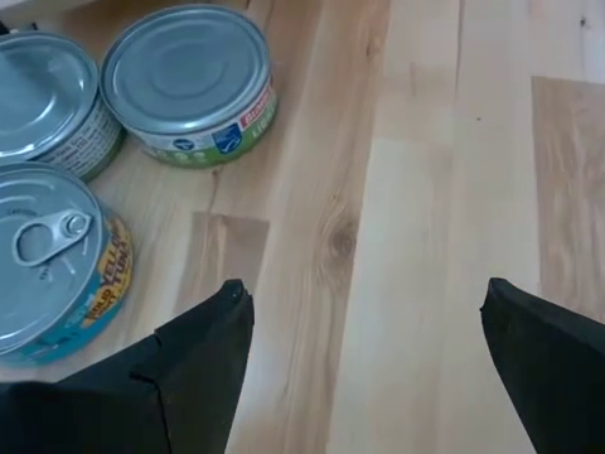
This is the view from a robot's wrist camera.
### Which object lies further away from the lens, pixel <250, 151> or pixel <566, 254>?
[1] pixel <250, 151>
[2] pixel <566, 254>
1

### how far is it pixel <566, 254> to pixel <435, 433>
[1] 15 cm
[2] 10 cm
2

### distance camera pixel <17, 28>
[1] 57 cm
[2] 37 cm
[3] 23 cm
[4] 15 cm
3

